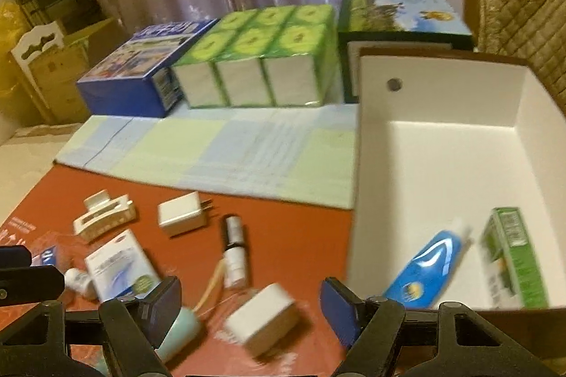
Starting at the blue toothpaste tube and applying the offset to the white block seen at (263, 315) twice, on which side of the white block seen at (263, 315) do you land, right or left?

left

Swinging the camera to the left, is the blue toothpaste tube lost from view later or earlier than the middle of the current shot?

earlier

